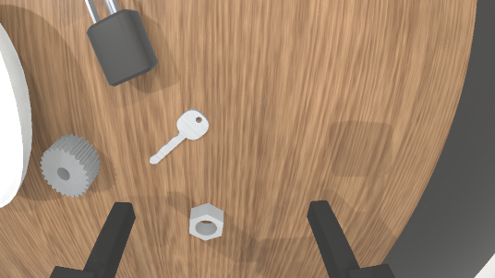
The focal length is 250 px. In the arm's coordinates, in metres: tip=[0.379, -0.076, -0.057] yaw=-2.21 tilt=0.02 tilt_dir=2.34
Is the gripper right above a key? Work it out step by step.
Key: at (186, 130)
Going straight down, the gripper lands at: (221, 172)
Gap right in the picture ≈ -0.022 m
Gap up in the picture ≈ 0.035 m
Picture right, in the arm's axes = (cos(yaw), sin(yaw)) = (cos(-2.21), sin(-2.21)) = (-0.597, -0.803)
Picture up, in the arm's axes = (-sin(yaw), cos(yaw)) = (0.803, -0.597)
Move = gap right · picture right + gap up · picture up = -0.022 · (-0.597, -0.803) + 0.035 · (0.803, -0.597) = (0.041, -0.003) m
Goal = tip + move = (0.379, -0.076) + (0.041, -0.003) = (0.420, -0.079) m
Length of the move = √(0.041² + (-0.003)²) = 0.041 m
Lined up (within 0.02 m)? 0.041 ≥ 0.02, so no
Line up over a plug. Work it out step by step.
Plug: at (120, 42)
Going straight down, the gripper lands at: (221, 172)
Gap right in the picture ≈ -0.050 m
Gap up in the picture ≈ 0.095 m
Picture right, in the arm's axes = (cos(yaw), sin(yaw)) = (cos(-2.21), sin(-2.21)) = (-0.597, -0.803)
Picture up, in the arm's axes = (-sin(yaw), cos(yaw)) = (0.803, -0.597)
Move = gap right · picture right + gap up · picture up = -0.050 · (-0.597, -0.803) + 0.095 · (0.803, -0.597) = (0.106, -0.017) m
Goal = tip + move = (0.379, -0.076) + (0.106, -0.017) = (0.485, -0.093) m
Length of the move = √(0.106² + (-0.017)²) = 0.107 m
Lined up to begin with (within 0.02 m)? 0.107 ≥ 0.02, so no
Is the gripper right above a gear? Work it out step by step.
Gear: at (73, 160)
Going straight down, the gripper lands at: (221, 172)
Gap right in the picture ≈ -0.098 m
Gap up in the picture ≈ 0.025 m
Picture right, in the arm's axes = (cos(yaw), sin(yaw)) = (cos(-2.21), sin(-2.21)) = (-0.597, -0.803)
Picture up, in the arm's axes = (-sin(yaw), cos(yaw)) = (0.803, -0.597)
Move = gap right · picture right + gap up · picture up = -0.098 · (-0.597, -0.803) + 0.025 · (0.803, -0.597) = (0.079, 0.064) m
Goal = tip + move = (0.379, -0.076) + (0.079, 0.064) = (0.458, -0.012) m
Length of the move = √(0.079² + 0.064²) = 0.102 m
Lined up (within 0.02 m)? 0.102 ≥ 0.02, so no
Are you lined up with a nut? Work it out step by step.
Nut: at (206, 228)
Going straight down, the gripper lands at: (221, 172)
Gap right in the picture ≈ -0.012 m
Gap up in the picture ≈ -0.050 m
Picture right, in the arm's axes = (cos(yaw), sin(yaw)) = (cos(-2.21), sin(-2.21)) = (-0.597, -0.803)
Picture up, in the arm's axes = (-sin(yaw), cos(yaw)) = (0.803, -0.597)
Move = gap right · picture right + gap up · picture up = -0.012 · (-0.597, -0.803) + (-0.050) · (0.803, -0.597) = (-0.033, 0.039) m
Goal = tip + move = (0.379, -0.076) + (-0.033, 0.039) = (0.346, -0.037) m
Length of the move = √((-0.033)² + 0.039²) = 0.051 m
Lined up (within 0.02 m)? 0.051 ≥ 0.02, so no
